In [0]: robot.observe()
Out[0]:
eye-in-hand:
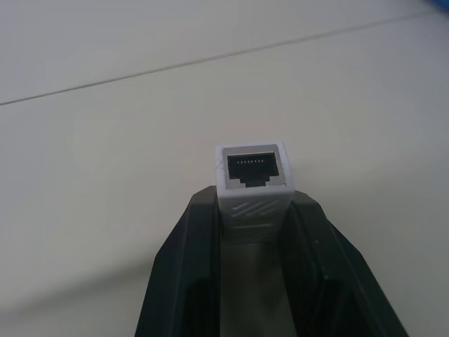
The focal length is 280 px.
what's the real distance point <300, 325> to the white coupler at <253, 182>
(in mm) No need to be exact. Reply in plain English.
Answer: Going straight from point <300, 325> to the white coupler at <253, 182> covers 38 millimeters.
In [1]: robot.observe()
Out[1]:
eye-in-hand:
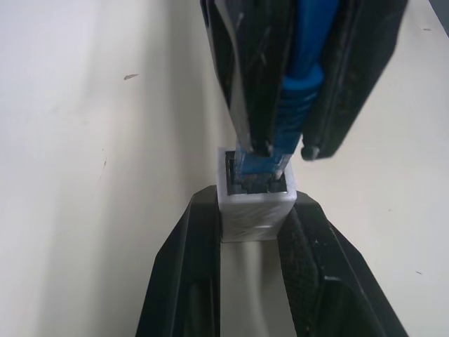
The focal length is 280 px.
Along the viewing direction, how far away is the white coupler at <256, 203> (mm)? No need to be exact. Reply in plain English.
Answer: Seen from the camera, the white coupler at <256, 203> lies at a depth of 73 millimeters.
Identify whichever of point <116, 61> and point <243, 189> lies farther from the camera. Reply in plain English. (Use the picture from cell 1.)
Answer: Looking at point <116, 61> and point <243, 189>, the one further back is point <116, 61>.
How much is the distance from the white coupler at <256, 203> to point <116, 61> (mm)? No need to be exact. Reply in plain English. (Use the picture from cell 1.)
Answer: The segment joining the white coupler at <256, 203> and point <116, 61> has a length of 109 millimeters.
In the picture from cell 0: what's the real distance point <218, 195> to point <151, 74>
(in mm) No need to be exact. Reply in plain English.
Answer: The distance from point <218, 195> to point <151, 74> is 104 millimeters.
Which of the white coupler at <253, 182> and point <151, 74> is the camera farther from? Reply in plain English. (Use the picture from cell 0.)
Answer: Looking at the white coupler at <253, 182> and point <151, 74>, the one further back is point <151, 74>.
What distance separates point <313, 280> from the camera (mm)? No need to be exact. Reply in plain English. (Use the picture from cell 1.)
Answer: Point <313, 280> is at a depth of 59 millimeters.
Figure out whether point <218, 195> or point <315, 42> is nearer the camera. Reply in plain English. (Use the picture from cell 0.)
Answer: When point <315, 42> and point <218, 195> are compared by distance to the camera, the closer is point <218, 195>.
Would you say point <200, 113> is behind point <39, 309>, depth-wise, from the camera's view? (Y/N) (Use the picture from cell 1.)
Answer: Y
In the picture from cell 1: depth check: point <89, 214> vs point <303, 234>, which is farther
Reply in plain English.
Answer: Ranking point <89, 214> and point <303, 234> by depth, the farther comes out as point <89, 214>.
